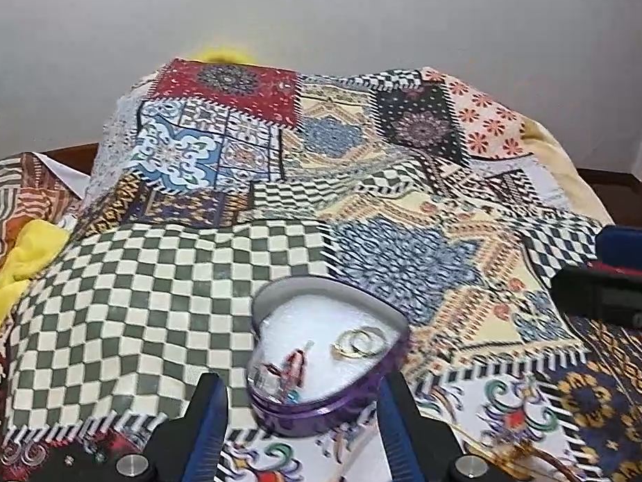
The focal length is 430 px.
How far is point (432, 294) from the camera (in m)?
0.309
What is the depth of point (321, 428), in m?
0.229
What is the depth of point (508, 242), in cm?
33.1
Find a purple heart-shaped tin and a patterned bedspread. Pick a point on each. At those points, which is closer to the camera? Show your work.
Purple heart-shaped tin: at (302, 421), depth ~ 22.3 cm
Patterned bedspread: at (178, 303), depth ~ 29.6 cm
Compare the depths: 22.3 < 29.6
Answer: purple heart-shaped tin
